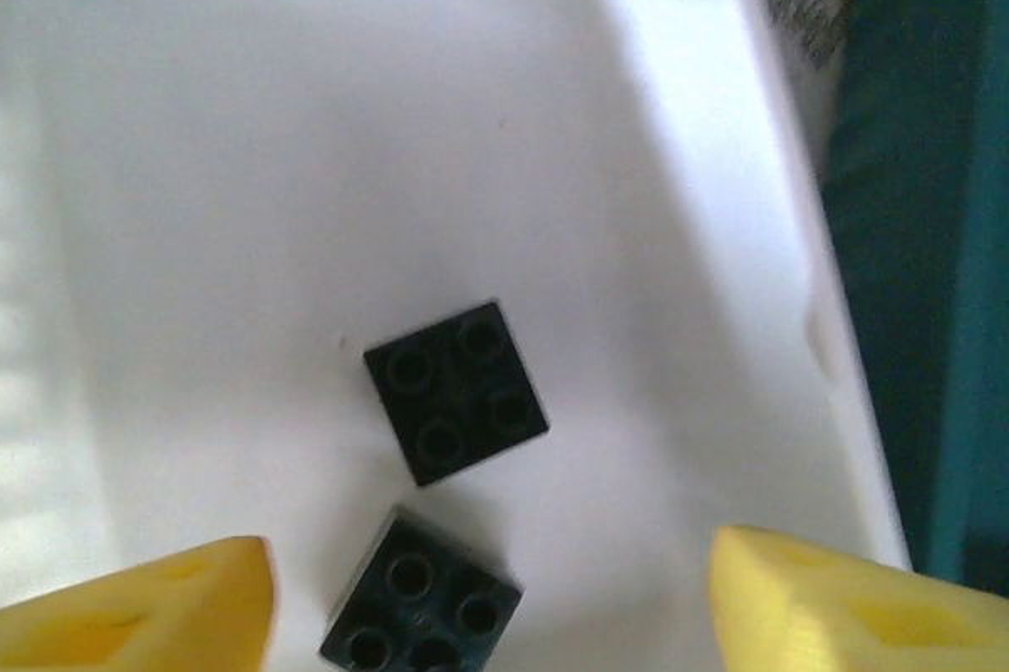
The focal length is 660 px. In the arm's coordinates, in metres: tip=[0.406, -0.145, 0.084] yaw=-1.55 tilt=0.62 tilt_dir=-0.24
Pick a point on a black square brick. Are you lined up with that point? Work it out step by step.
Black square brick: at (451, 382)
Where the gripper would land, going straight down: (441, 508)
Error right in the image ≈ 0.001 m
Error up in the image ≈ 0.029 m
Image right, in the arm's axes = (cos(yaw), sin(yaw)) = (cos(-1.55), sin(-1.55)) = (0.021, -1.000)
Image up, in the arm's axes = (-sin(yaw), cos(yaw)) = (1.000, 0.021)
Move = error right · image right + error up · image up = 0.001 · (0.021, -1.000) + 0.029 · (1.000, 0.021) = (0.029, 0.000) m
Target = tip + move = (0.406, -0.145) + (0.029, 0.000) = (0.435, -0.145) m
Distance to move = √(0.029² + 0.000²) = 0.029 m
Lined up (within 0.02 m)? 0.029 ≥ 0.02, so no
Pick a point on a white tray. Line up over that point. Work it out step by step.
White tray: at (240, 153)
Where the gripper would land, going straight down: (441, 508)
Error right in the image ≈ -0.048 m
Error up in the image ≈ 0.085 m
Image right, in the arm's axes = (cos(yaw), sin(yaw)) = (cos(-1.55), sin(-1.55)) = (0.021, -1.000)
Image up, in the arm's axes = (-sin(yaw), cos(yaw)) = (1.000, 0.021)
Move = error right · image right + error up · image up = -0.048 · (0.021, -1.000) + 0.085 · (1.000, 0.021) = (0.084, 0.050) m
Target = tip + move = (0.406, -0.145) + (0.084, 0.050) = (0.490, -0.095) m
Distance to move = √(0.084² + 0.050²) = 0.098 m
Lined up before the move (within 0.02 m)? 0.098 ≥ 0.02, so no
